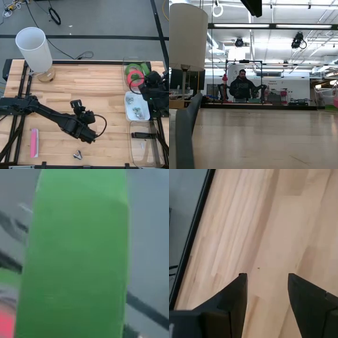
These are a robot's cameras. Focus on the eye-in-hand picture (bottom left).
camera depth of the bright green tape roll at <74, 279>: 3 inches
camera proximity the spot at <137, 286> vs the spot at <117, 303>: the spot at <117, 303>
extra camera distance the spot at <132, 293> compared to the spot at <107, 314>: 71 inches
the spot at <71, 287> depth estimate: 3 inches
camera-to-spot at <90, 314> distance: 3 inches
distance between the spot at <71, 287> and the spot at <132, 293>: 72 inches
